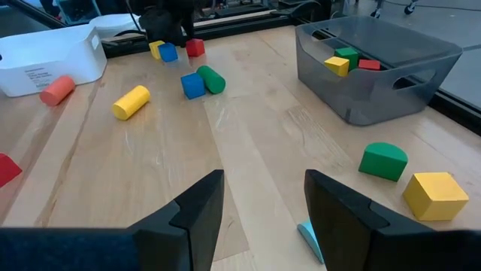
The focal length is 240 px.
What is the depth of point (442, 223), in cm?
21.1
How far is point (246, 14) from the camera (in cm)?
74.0
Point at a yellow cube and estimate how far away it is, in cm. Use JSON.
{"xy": [437, 199], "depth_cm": 19.7}
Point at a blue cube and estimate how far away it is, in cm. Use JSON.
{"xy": [192, 81], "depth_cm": 39.8}
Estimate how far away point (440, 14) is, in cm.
316.5
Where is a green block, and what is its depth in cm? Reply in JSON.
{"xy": [385, 158], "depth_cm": 23.9}
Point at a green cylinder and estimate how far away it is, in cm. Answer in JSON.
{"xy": [214, 81], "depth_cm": 40.4}
